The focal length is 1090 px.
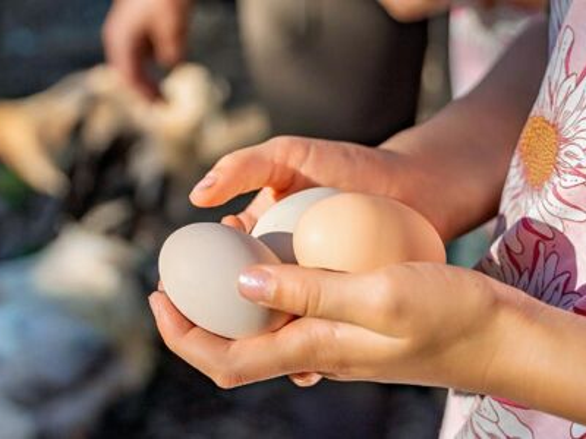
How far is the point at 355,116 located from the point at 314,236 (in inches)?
17.0

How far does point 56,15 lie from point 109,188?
0.28 metres

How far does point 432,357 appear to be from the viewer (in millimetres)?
512

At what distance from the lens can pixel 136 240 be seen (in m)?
1.42

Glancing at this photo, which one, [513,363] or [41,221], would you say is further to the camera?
[41,221]

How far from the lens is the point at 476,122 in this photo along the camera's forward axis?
2.38 ft

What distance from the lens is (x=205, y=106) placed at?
4.92 ft

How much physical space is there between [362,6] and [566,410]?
0.50m

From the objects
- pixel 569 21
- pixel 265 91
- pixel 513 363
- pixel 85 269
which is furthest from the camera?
pixel 85 269

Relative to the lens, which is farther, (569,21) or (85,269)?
(85,269)

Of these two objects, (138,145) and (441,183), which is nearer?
(441,183)

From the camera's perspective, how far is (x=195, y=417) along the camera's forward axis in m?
1.30

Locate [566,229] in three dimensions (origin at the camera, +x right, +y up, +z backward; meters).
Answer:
(0.14, 0.00, -0.58)

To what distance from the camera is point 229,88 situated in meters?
1.54

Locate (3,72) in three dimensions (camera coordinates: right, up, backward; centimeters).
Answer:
(-40, 20, -147)

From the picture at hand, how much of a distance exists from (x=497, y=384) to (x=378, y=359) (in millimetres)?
54

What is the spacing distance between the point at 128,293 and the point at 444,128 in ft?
2.19

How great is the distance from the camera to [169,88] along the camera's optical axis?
1481 mm

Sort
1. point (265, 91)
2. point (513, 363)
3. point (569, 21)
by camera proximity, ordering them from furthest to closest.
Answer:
point (265, 91) → point (569, 21) → point (513, 363)

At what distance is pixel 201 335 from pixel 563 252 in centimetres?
19

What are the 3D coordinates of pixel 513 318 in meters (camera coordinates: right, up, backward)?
(0.10, -0.04, -0.50)

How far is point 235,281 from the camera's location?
0.57 m

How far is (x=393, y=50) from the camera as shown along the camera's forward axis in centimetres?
96
